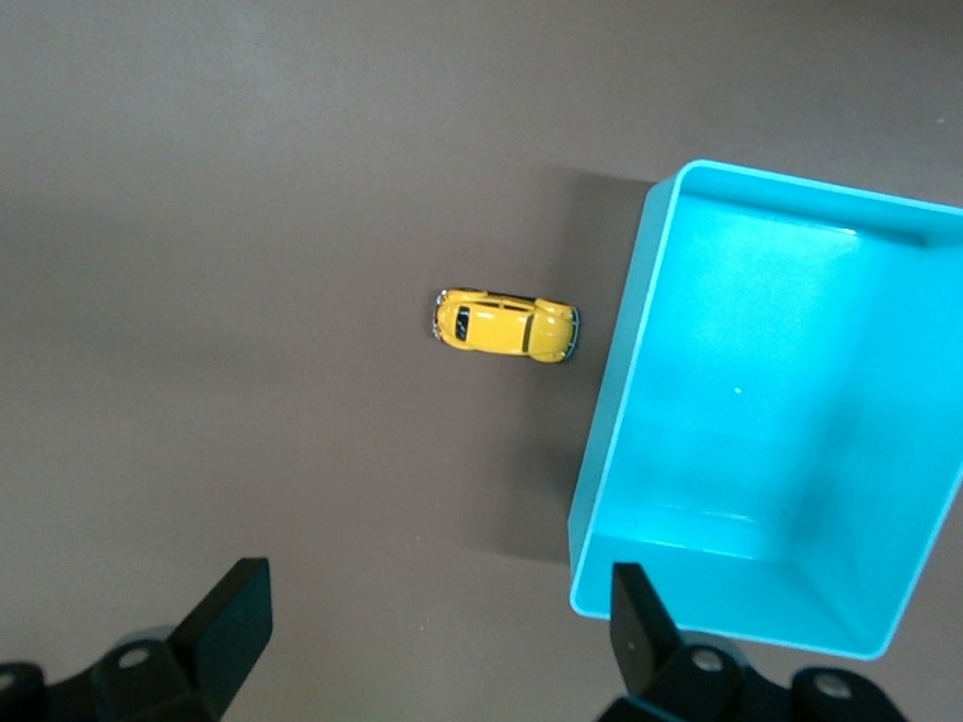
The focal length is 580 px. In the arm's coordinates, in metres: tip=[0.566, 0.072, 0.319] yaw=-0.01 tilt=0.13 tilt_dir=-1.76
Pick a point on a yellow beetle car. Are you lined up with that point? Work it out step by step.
Yellow beetle car: pixel (473, 319)
Going straight down, the gripper lands at: (474, 353)
Gap right in the image ~ 0.000 m
Gap up in the image ~ 0.027 m
Image right, in the arm's axes = (cos(yaw), sin(yaw)) = (cos(-0.01), sin(-0.01)) = (1.000, -0.010)
Image up, in the arm's axes = (-sin(yaw), cos(yaw)) = (0.010, 1.000)
Move = gap right * image right + gap up * image up = 0.000 * (1.000, -0.010) + 0.027 * (0.010, 1.000) = (0.000, 0.027) m
Goal = tip + move = (0.566, 0.072) + (0.000, 0.027) = (0.566, 0.099) m
Length of the move = sqrt(0.000**2 + 0.027**2) = 0.027 m
Lined up (within 0.02 m)? 0.027 >= 0.02, so no
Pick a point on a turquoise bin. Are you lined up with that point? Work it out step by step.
Turquoise bin: pixel (774, 459)
Going straight down, the gripper lands at: (474, 353)
Gap right in the image ~ 0.250 m
Gap up in the image ~ -0.101 m
Image right, in the arm's axes = (cos(yaw), sin(yaw)) = (cos(-0.01), sin(-0.01)) = (1.000, -0.010)
Image up, in the arm's axes = (-sin(yaw), cos(yaw)) = (0.010, 1.000)
Move = gap right * image right + gap up * image up = 0.250 * (1.000, -0.010) + (-0.101) * (0.010, 1.000) = (0.249, -0.104) m
Goal = tip + move = (0.566, 0.072) + (0.249, -0.104) = (0.815, -0.032) m
Length of the move = sqrt(0.249**2 + (-0.104)**2) = 0.270 m
Lined up (within 0.02 m)? 0.270 >= 0.02, so no
